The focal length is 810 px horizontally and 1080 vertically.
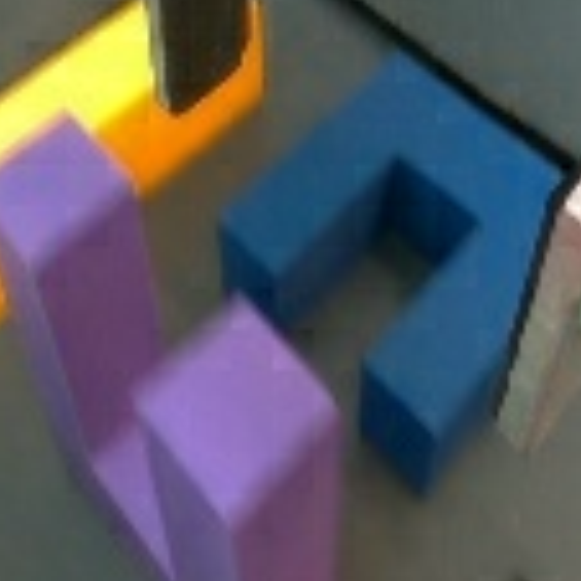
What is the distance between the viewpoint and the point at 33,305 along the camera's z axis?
7.92 inches

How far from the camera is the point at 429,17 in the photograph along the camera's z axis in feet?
1.20

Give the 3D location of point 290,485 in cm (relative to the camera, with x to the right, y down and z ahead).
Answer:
(0.0, 3.0, 16.3)

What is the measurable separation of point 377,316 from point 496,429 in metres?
0.06

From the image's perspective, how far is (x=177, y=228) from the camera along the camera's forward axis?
12.96 inches

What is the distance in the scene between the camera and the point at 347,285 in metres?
0.31

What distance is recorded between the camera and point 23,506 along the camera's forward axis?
0.27 m

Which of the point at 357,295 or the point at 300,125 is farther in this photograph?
the point at 300,125

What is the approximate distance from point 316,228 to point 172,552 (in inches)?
4.59

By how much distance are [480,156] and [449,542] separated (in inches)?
4.34

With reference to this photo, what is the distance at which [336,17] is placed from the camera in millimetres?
398

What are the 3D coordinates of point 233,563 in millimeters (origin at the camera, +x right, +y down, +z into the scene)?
(-11, 41, 161)

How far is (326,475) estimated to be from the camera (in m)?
0.17

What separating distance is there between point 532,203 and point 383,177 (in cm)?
5.5

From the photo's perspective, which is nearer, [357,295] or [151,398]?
[151,398]

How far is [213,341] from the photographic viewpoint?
17.3 cm

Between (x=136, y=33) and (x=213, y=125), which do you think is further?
(x=213, y=125)
